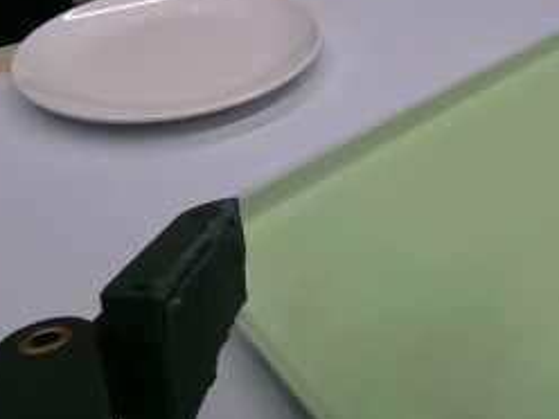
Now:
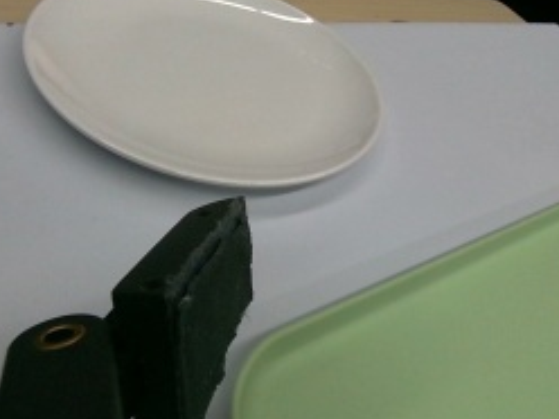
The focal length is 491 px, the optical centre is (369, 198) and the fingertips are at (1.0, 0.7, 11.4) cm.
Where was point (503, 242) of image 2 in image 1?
[459, 95]
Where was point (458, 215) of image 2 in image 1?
[417, 91]
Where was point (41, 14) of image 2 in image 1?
[25, 50]
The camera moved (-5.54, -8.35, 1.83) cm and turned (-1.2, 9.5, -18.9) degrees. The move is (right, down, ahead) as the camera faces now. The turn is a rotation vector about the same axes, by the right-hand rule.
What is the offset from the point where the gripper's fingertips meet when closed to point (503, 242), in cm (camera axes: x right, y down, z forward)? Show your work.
Same point in image 1: (459, 95)
Lens distortion: small
With the camera's turn undone = (459, 95) rotated by (1.2, -9.5, 18.9) degrees = (408, 108)
Disparity in y = 108 − 242 = -134 px
Pixels from centre = 108 − 198 = -90 px
Depth = (focal length × move down − pixels from centre × move ahead) ÷ disparity = (491 × (-8.35) − (-90) × 1.83) ÷ (-134) = (-4099.85 − (-164.7)) ÷ (-134) = -3935.15 ÷ (-134) = 29.4 cm
Right of the camera = (x − centre x) × depth ÷ focal length = (503 − 369) × 29.4 ÷ 491 = 8.0 cm
Down from the camera = (y − centre y) × depth ÷ focal length = (242 − 198) × 29.4 ÷ 491 = 2.6 cm
Offset = (right, down, depth) − fingertips = (8.0, 2.6, 29.4) − (1.0, 0.7, 11.4) = (7.0, 1.9, 18.0) cm
Would the fingertips close on that exact spot? no
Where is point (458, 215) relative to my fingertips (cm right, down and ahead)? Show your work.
Same point in image 1: (417, 91)
Lens distortion: small
With the camera's turn undone = (417, 91) rotated by (1.2, -9.5, 18.9) degrees = (371, 89)
Disparity in y = 89 − 215 = -126 px
Pixels from centre = 89 − 198 = -109 px
Depth = (focal length × move down − pixels from centre × move ahead) ÷ disparity = (491 × (-8.35) − (-109) × 1.83) ÷ (-126) = (-4099.85 − (-199.47)) ÷ (-126) = -3900.38 ÷ (-126) = 31.0 cm
Right of the camera = (x − centre x) × depth ÷ focal length = (458 − 369) × 31.0 ÷ 491 = 5.6 cm
Down from the camera = (y − centre y) × depth ÷ focal length = (215 − 198) × 31.0 ÷ 491 = 1.1 cm
Offset = (right, down, depth) − fingertips = (5.6, 1.1, 31.0) − (1.0, 0.7, 11.4) = (4.6, 0.4, 19.6) cm
Would the fingertips close on that exact spot? no
